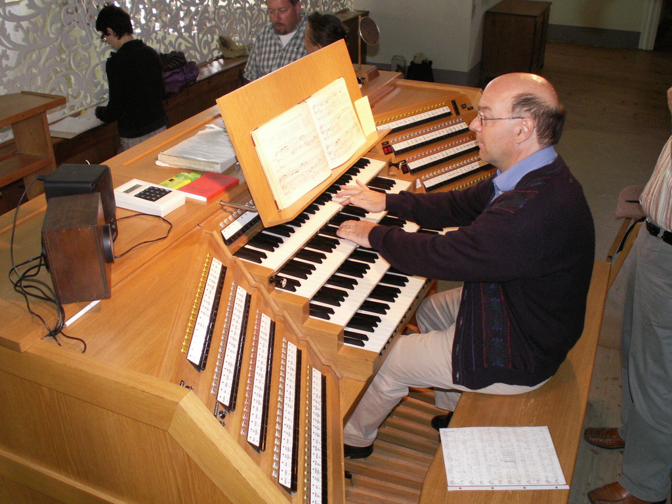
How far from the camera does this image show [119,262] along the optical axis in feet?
6.62

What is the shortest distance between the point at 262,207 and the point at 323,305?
1.55ft

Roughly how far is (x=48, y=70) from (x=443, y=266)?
12.7 ft

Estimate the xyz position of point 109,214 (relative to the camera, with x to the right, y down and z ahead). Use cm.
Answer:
(-82, -13, 210)

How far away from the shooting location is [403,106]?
376 centimetres

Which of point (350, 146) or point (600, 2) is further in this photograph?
point (600, 2)

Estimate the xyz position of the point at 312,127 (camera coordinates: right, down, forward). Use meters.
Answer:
(-0.11, -0.57, 2.65)

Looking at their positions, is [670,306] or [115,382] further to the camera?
[670,306]

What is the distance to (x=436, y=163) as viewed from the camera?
3.70m

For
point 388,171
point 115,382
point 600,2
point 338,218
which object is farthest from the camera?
point 600,2

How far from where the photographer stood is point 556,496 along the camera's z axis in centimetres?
186

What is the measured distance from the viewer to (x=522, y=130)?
6.89 ft

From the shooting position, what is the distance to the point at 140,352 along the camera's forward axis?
1.69 metres

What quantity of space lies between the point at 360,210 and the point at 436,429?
1.12 m

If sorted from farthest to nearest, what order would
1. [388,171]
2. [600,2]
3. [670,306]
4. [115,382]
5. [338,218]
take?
1. [600,2]
2. [388,171]
3. [338,218]
4. [670,306]
5. [115,382]

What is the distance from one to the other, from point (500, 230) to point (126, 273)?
1.29 m

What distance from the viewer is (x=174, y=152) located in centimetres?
271

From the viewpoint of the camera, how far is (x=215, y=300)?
2.00 meters

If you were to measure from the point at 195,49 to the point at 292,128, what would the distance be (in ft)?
13.4

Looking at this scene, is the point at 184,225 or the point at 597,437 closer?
the point at 184,225

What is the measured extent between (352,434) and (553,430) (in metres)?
0.83

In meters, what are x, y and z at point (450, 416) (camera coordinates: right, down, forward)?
(0.55, 0.78, 2.77)

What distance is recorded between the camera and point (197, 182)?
2.56 meters
